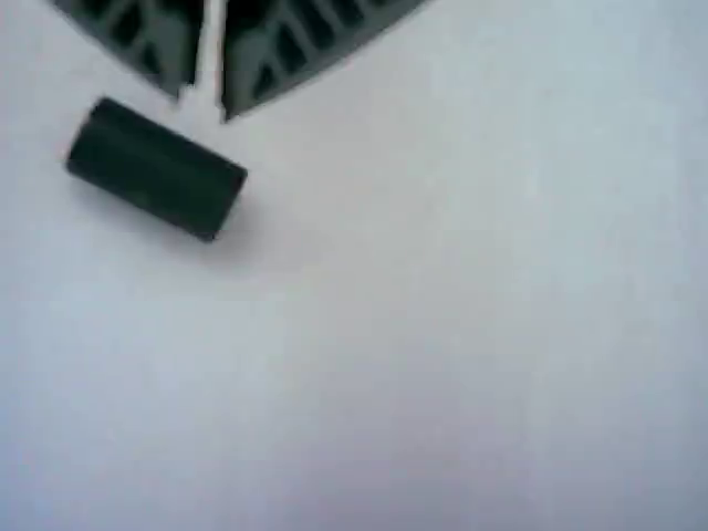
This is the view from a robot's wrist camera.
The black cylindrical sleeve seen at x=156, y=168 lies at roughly 24.2 centimeters from the camera.
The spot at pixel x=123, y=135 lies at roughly 24.0 centimeters from the camera.
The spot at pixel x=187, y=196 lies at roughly 24.3 centimeters from the camera.
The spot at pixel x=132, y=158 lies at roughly 24.2 centimeters from the camera.
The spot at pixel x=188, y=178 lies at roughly 24.1 centimeters from the camera.
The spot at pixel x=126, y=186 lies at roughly 24.6 centimeters from the camera.
